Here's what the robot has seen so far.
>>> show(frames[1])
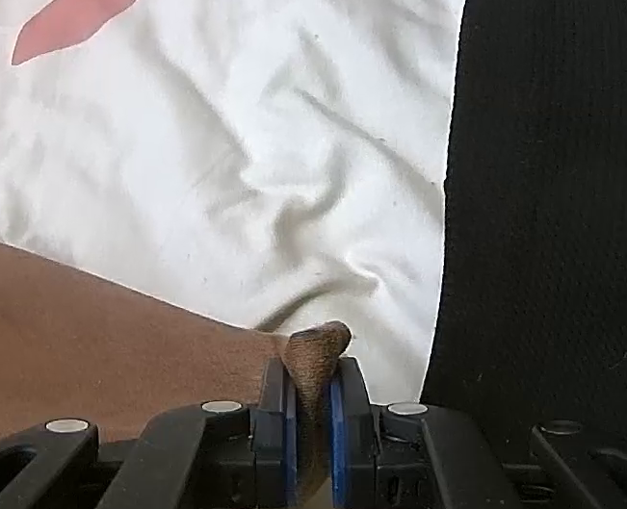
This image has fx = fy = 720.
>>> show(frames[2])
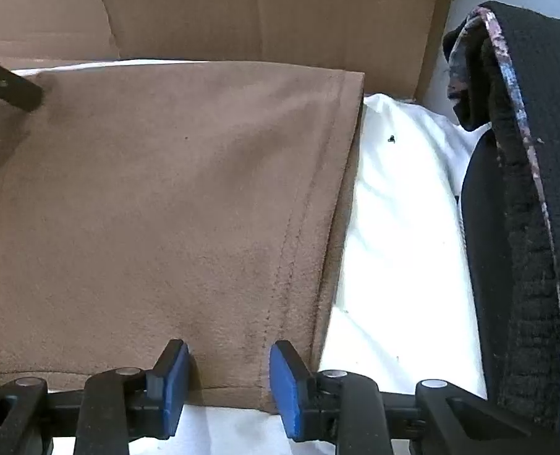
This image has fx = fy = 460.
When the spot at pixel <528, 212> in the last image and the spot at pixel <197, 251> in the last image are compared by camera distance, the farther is the spot at pixel <197, 251> in the last image.
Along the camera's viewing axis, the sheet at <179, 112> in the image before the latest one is 300 mm out.
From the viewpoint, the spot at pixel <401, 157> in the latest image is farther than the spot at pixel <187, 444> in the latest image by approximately 98 mm.
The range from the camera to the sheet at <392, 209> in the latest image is 210 mm.
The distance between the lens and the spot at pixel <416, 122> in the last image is 260 mm.
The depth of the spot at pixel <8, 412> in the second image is 72 mm.
